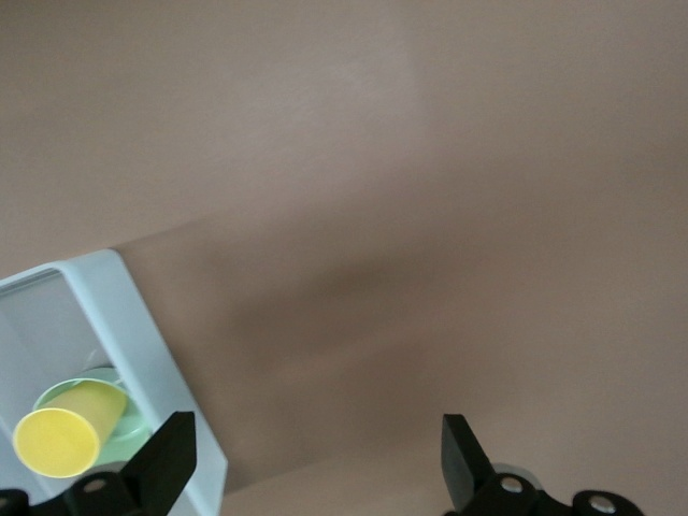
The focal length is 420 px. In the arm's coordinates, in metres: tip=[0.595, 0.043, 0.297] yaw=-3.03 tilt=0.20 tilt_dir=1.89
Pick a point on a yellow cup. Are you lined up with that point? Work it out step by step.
Yellow cup: at (60, 438)
Where the gripper would land: (325, 241)
Offset right in the image ≈ -0.259 m
Offset up in the image ≈ -0.161 m
Image right, in the arm's axes = (cos(yaw), sin(yaw)) = (cos(-3.03), sin(-3.03)) = (-0.994, -0.111)
Image up, in the arm's axes = (-sin(yaw), cos(yaw)) = (0.111, -0.994)
Move = offset right × image right + offset up × image up = -0.259 × (-0.994, -0.111) + (-0.161) × (0.111, -0.994) = (0.240, 0.189) m
New position = tip + move = (0.595, 0.043) + (0.240, 0.189) = (0.835, 0.232) m
Length of the move = √(0.240² + 0.189²) = 0.305 m
Lined up (within 0.02 m)? 0.305 ≥ 0.02, so no
